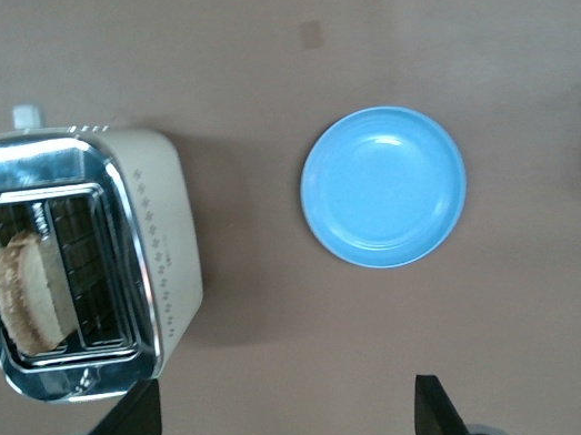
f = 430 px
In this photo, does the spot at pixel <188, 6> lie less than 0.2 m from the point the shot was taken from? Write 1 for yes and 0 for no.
0
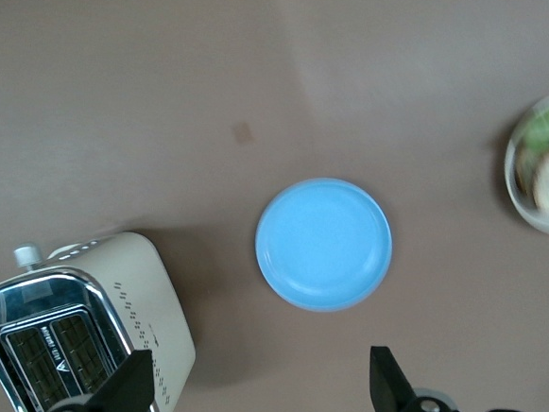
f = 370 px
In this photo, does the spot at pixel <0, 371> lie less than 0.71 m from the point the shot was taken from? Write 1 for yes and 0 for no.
1
